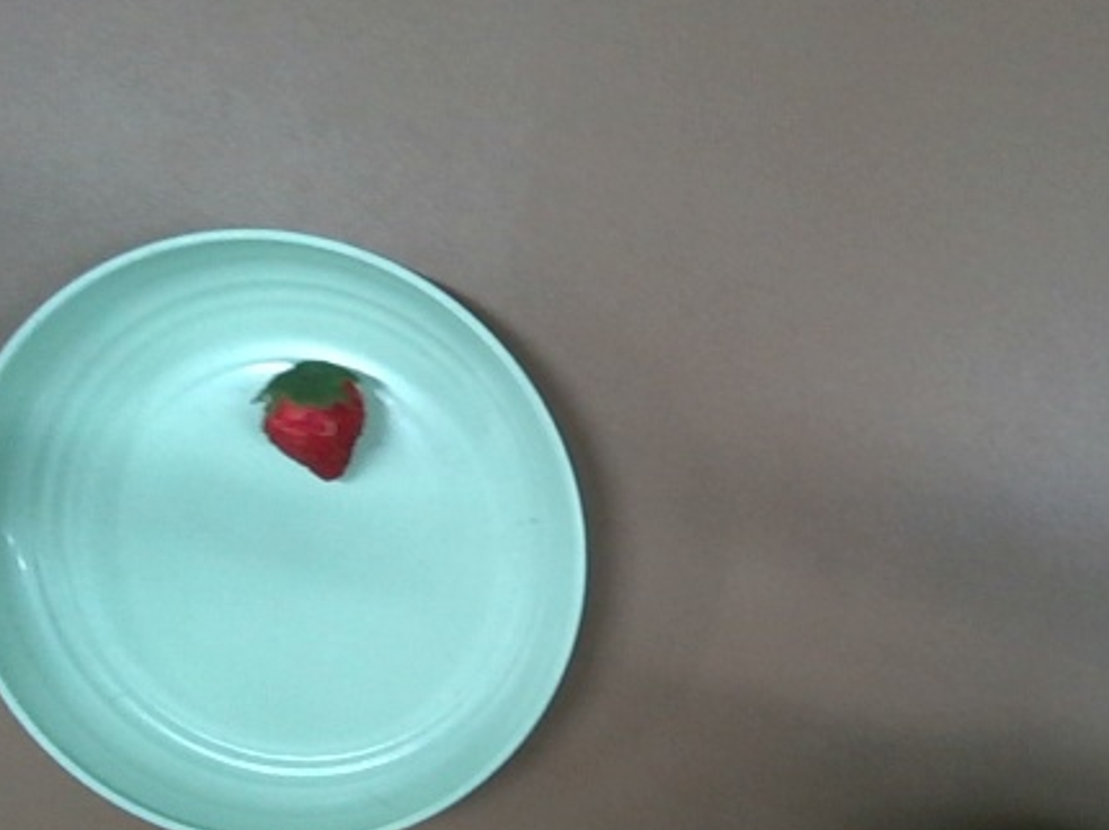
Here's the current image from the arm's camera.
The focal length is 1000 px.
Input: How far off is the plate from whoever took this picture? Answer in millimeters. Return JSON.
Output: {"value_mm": 335}
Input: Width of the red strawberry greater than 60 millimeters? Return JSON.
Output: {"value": false}
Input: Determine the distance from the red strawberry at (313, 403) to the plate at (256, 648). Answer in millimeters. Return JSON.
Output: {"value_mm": 92}
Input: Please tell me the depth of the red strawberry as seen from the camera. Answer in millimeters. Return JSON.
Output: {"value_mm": 297}
